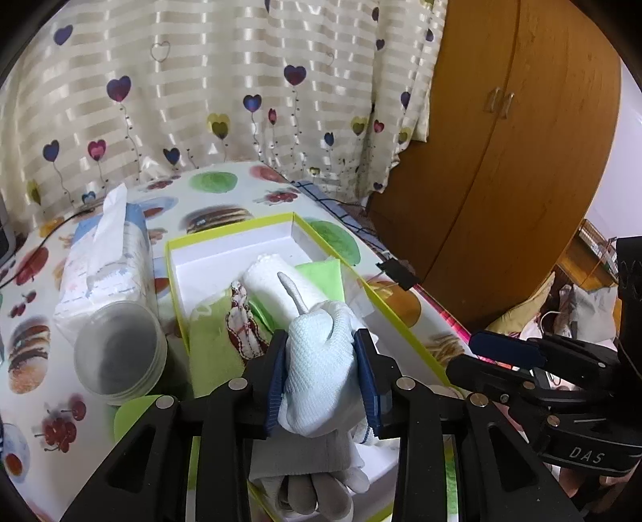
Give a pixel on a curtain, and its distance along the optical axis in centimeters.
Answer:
(241, 80), 41.9 centimeters

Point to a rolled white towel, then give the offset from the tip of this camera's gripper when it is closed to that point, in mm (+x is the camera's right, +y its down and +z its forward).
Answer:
[277, 289], offset (-28, -24, 31)

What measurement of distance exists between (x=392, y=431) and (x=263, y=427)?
0.130ft

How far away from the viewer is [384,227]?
1.051m

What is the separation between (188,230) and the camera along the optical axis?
0.283m

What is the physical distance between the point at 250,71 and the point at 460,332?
63.6cm

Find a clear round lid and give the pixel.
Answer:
(120, 353)

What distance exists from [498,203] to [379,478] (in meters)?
0.827

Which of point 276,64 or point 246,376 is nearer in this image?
point 246,376

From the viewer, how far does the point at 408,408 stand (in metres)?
0.066

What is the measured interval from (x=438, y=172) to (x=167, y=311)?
898mm

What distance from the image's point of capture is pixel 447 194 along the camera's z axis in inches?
30.43

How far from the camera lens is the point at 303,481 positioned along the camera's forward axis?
0.087m

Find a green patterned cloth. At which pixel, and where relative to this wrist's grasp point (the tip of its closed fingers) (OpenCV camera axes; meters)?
[216, 341], offset (-0.059, 0.004, -0.002)

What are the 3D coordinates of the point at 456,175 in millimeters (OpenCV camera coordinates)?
(471, -339, 718)

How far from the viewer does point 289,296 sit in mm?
158

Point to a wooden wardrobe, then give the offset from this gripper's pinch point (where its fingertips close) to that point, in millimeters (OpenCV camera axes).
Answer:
(502, 181), offset (580, -326, 461)

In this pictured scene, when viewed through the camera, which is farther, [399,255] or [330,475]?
[399,255]

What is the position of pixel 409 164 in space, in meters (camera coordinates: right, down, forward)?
(0.345, -0.416, 0.844)

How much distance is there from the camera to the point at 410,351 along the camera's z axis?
7.13 inches

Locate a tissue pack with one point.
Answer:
(104, 256)

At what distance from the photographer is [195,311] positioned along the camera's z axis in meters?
0.162

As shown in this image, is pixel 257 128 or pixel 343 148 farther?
pixel 343 148
